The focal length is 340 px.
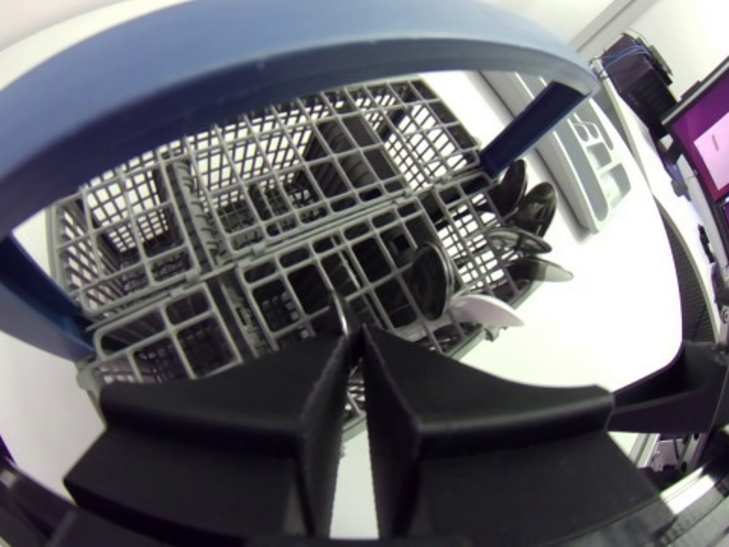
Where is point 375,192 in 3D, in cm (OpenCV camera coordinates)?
(0.5, -3.6, 14.9)

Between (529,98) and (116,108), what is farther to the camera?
(529,98)

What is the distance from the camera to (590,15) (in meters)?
0.809

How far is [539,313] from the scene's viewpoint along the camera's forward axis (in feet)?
1.108

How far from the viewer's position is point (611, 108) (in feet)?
3.001

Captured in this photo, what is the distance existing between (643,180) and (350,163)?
0.934 meters

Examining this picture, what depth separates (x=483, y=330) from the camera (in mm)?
148

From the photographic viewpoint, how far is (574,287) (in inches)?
14.89

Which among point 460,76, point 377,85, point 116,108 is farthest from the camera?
point 460,76

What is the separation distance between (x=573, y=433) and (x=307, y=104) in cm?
16.5

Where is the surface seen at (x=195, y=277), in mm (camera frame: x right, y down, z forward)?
(-58, 2, 107)

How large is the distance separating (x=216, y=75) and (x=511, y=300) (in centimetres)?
16.5

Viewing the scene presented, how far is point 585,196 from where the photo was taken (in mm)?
390

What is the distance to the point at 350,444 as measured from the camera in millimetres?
227

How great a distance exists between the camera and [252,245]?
118mm

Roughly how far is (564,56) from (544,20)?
1.194 m

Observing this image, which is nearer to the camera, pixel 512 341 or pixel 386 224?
pixel 386 224

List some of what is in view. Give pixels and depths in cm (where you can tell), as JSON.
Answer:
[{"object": "blue bail handle", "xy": [265, 61], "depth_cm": 3.0}, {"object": "thin dark stem", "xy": [339, 316]}]
